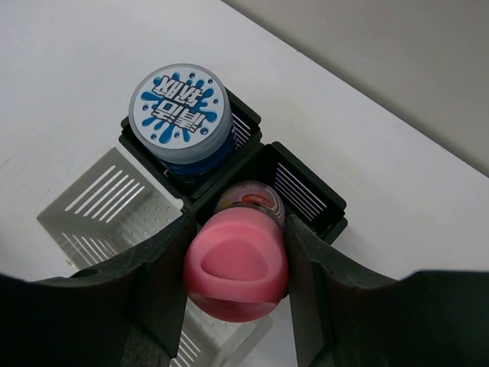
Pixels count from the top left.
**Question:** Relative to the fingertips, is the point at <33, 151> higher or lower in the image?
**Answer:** Higher

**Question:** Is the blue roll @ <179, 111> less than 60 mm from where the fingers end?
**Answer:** No

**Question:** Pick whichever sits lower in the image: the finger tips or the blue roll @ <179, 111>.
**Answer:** The finger tips

